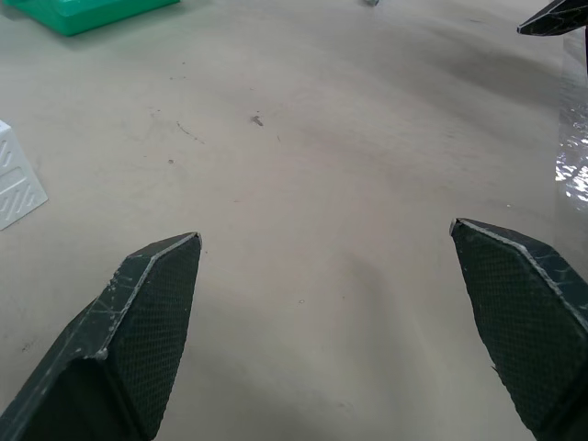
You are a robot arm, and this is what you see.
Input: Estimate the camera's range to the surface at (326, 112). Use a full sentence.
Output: The depth of the surface at (326, 112) is 0.19 meters.
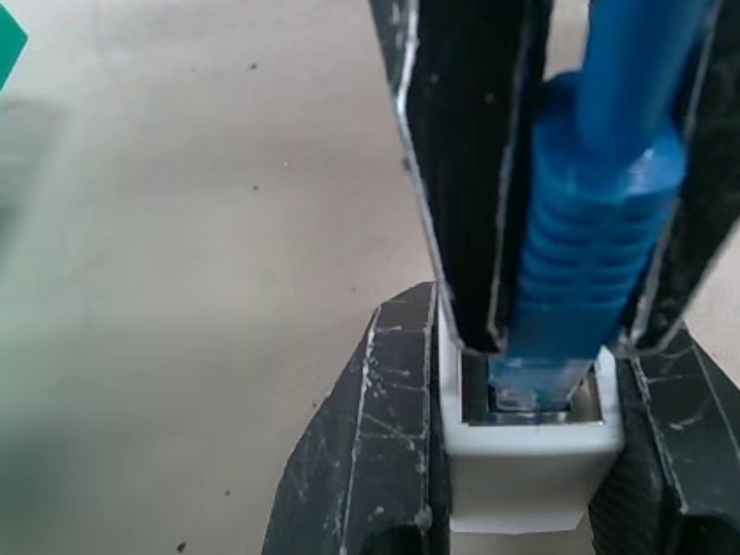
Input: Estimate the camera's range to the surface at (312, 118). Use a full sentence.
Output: The depth of the surface at (312, 118) is 0.13 meters.
